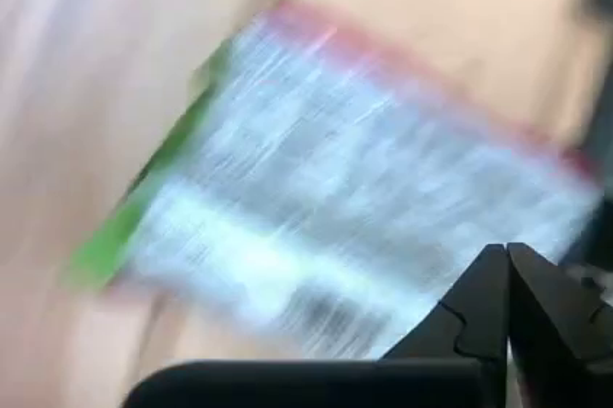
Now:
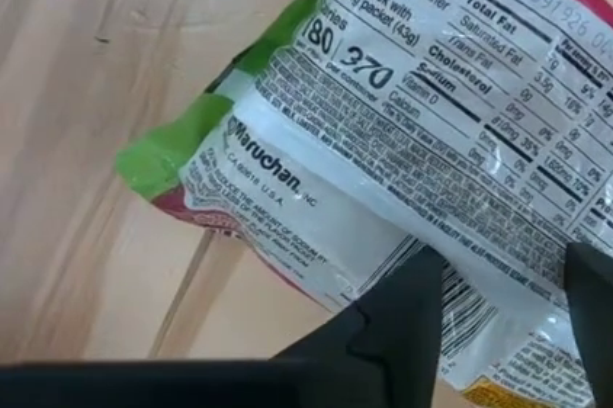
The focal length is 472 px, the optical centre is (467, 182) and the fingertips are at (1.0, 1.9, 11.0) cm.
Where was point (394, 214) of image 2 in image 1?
[299, 246]
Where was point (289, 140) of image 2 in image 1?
[207, 207]
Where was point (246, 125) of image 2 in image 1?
[170, 203]
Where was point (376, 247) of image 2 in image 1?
[292, 273]
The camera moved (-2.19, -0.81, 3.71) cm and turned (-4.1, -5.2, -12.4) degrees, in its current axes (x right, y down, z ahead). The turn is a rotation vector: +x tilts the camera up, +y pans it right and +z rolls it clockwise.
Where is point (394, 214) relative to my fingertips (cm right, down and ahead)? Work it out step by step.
In image 1: (299, 246)
Lens distortion: small
With the camera's turn undone = (299, 246) rotated by (4.1, 5.2, 12.4) degrees = (340, 179)
Parallax in x = 340 - 394 = -54 px
Pixels from centre = 340 - 467 = -127 px
Depth = (focal length * move right - pixels from centre * move ahead) / parallax = (472 * (-2.19) - (-127) * 3.71) / (-54) = (-1033.68 - (-471.17)) / (-54) = -562.51 / (-54) = 10.4 cm
Right of the camera = (x - centre x) * depth / focal length = (394 - 467) * 10.4 / 472 = -1.6 cm
Down from the camera = (y - centre y) * depth / focal length = (214 - 182) * 10.4 / 472 = 0.7 cm
From the fingertips = (right, down, depth) - fingertips = (-1.6, 0.7, 10.4) - (1.0, 1.9, 11.0) = (-2.6, -1.2, -0.6) cm
Between the fingers? maybe
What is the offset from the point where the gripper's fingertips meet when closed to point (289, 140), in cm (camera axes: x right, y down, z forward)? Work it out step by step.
In image 1: (207, 207)
Lens distortion: small, but the parallax is too slight for a reliable depth
Depth: about 10.1 cm
Right of the camera = (x - centre x) * depth / focal length = (289 - 467) * 10.1 / 472 = -3.8 cm
Down from the camera = (y - centre y) * depth / focal length = (140 - 182) * 10.1 / 472 = -0.9 cm
From the fingertips = (right, down, depth) - fingertips = (-3.8, -0.9, 10.1) - (1.0, 1.9, 11.0) = (-4.8, -2.8, -0.9) cm
Between the fingers? no
